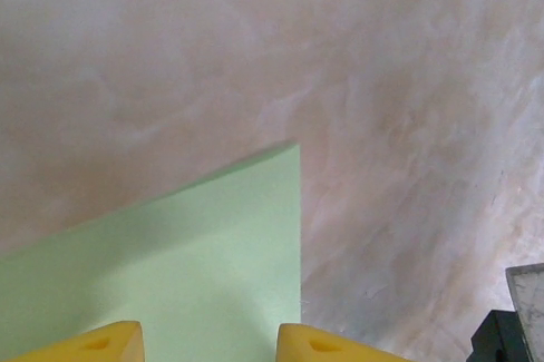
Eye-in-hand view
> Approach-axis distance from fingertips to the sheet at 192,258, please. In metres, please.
0.024 meters
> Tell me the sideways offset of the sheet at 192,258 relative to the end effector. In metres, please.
left 0.005 meters
